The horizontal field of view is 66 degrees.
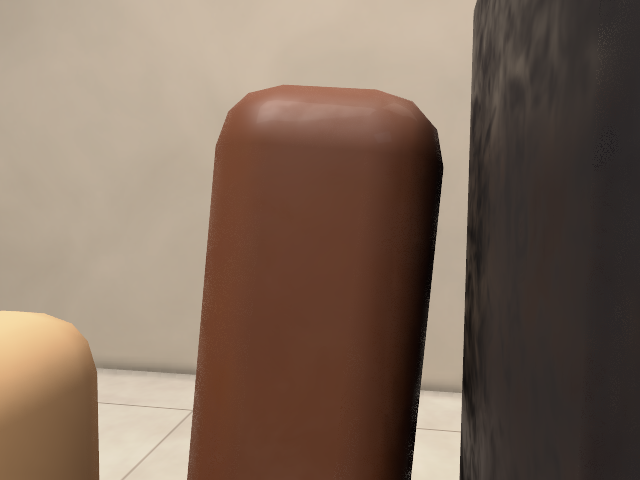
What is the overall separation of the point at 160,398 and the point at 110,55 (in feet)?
2.684

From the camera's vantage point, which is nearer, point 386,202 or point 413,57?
point 386,202

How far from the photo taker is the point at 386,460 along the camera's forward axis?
31.0cm

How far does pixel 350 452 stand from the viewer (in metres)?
0.303

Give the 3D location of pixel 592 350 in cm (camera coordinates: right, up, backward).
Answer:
(7.6, -3.1, -13.8)

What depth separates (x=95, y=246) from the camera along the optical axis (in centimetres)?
124.1

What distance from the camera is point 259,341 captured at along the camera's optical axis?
1.010 ft

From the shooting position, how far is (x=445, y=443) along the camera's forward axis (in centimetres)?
87.8

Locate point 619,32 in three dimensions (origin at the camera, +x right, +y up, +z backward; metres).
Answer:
(0.077, 0.054, -0.128)

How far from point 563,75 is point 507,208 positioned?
0.092 meters

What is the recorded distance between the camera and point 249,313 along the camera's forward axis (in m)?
0.309

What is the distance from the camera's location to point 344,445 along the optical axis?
0.992 feet

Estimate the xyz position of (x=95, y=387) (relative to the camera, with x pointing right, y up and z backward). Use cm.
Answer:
(-16.8, -11.0, -37.1)

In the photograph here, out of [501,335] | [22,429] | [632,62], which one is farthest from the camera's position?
[22,429]

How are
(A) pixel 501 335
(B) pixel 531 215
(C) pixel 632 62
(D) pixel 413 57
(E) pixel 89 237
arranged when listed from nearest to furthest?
(C) pixel 632 62
(B) pixel 531 215
(A) pixel 501 335
(D) pixel 413 57
(E) pixel 89 237

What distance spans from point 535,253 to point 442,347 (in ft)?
3.192

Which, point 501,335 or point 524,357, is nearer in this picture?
point 524,357

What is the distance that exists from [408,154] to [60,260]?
1202 mm

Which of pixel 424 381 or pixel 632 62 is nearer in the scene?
pixel 632 62

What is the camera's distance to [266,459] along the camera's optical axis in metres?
0.309

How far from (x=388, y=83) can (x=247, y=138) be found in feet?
2.826

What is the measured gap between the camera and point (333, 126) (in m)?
0.301

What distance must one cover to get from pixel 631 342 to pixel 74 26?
1.395 m
